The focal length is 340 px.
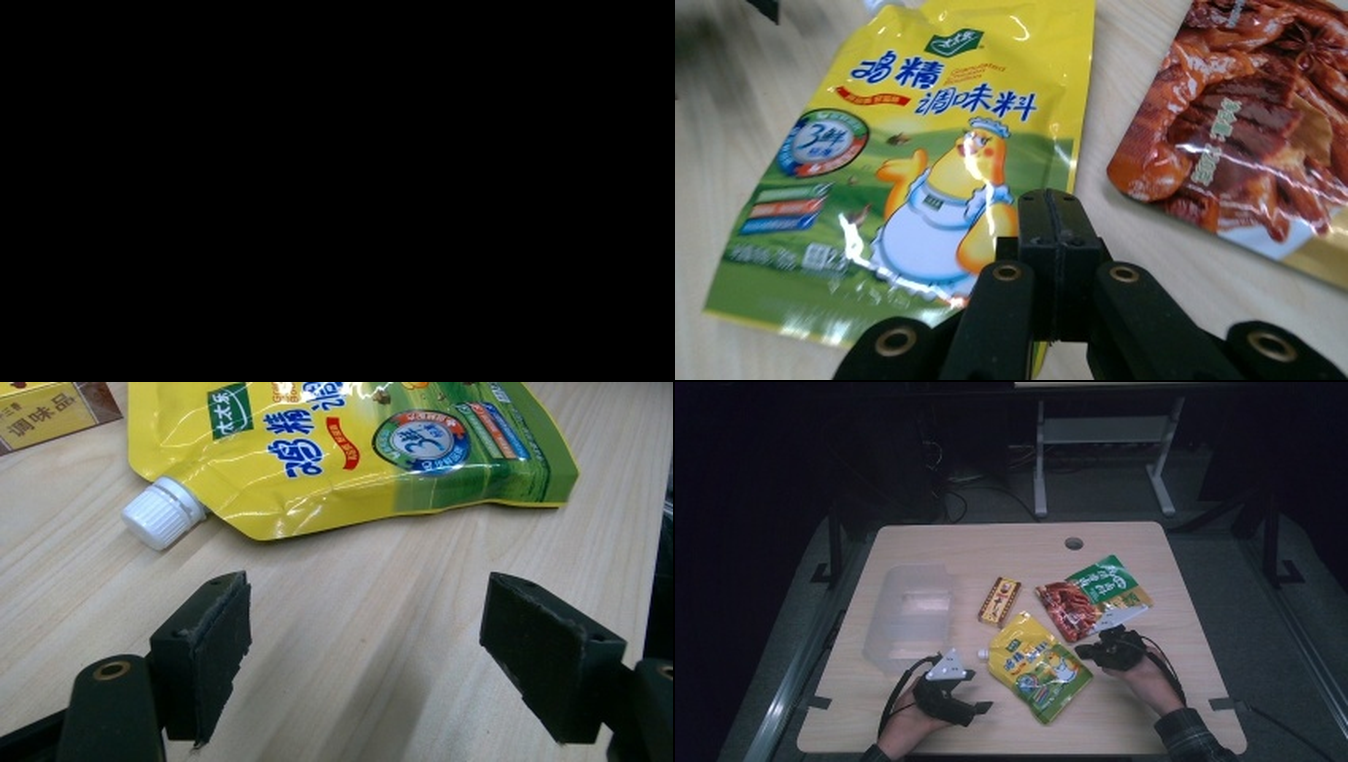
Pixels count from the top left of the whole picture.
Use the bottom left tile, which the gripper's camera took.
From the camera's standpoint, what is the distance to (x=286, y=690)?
0.115 meters

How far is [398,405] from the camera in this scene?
0.159 meters

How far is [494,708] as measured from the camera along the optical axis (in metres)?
0.120

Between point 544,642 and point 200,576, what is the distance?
0.371 ft

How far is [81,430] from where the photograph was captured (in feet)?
0.518

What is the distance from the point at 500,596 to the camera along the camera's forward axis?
86 millimetres

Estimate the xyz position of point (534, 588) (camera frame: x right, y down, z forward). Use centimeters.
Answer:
(4.8, 0.4, 8.2)

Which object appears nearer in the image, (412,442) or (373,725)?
(373,725)

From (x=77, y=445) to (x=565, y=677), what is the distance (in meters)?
0.199

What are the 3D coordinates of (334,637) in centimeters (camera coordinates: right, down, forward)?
(0.0, 2.4, 12.6)

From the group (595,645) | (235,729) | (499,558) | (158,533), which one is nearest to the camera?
(595,645)

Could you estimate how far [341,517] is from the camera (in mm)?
141

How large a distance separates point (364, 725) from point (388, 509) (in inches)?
3.34

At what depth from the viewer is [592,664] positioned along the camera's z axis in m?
0.062

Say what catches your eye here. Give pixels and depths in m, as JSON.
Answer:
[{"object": "yellow pouch", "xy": [349, 453], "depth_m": 0.143}, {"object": "white cap", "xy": [162, 514], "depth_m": 0.128}]

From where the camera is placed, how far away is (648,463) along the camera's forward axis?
0.195 metres

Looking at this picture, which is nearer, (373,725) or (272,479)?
(373,725)

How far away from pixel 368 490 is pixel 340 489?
12mm
